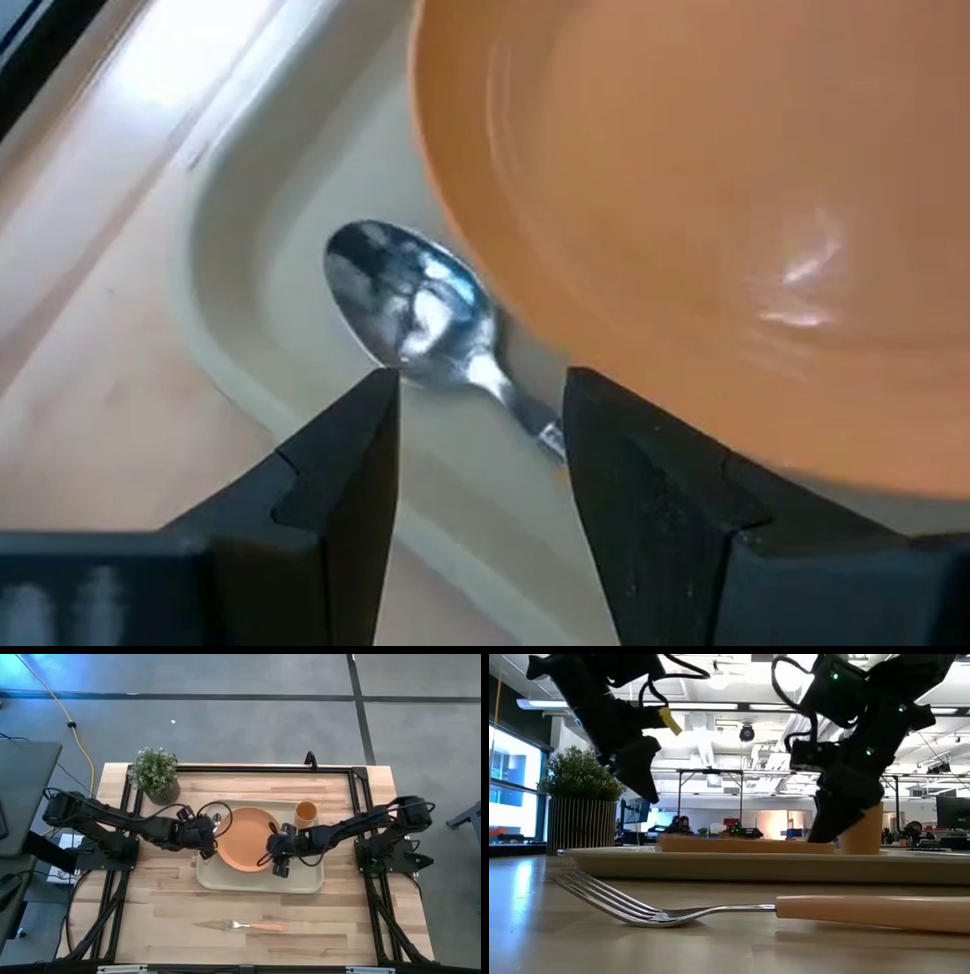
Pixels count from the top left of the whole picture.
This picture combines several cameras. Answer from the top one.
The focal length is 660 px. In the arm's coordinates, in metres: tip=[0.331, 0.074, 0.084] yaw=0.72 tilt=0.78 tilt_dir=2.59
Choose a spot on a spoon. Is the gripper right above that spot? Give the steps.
Spoon: pixel (415, 311)
Where the gripper would land: (556, 465)
Offset right in the image ≈ -0.039 m
Offset up in the image ≈ 0.047 m
Image right, in the arm's axes = (cos(yaw), sin(yaw)) = (cos(0.72), sin(0.72)) = (0.752, 0.659)
Image up, in the arm's axes = (-sin(yaw), cos(yaw)) = (-0.659, 0.752)
Move = offset right · image right + offset up · image up = -0.039 · (0.752, 0.659) + 0.047 · (-0.659, 0.752) = (-0.060, 0.010) m
New position = tip + move = (0.331, 0.074) + (-0.060, 0.010) = (0.271, 0.084) m
Distance to move = √((-0.060)² + 0.010²) = 0.061 m
Lined up (within 0.02 m)? 0.061 ≥ 0.02, so no
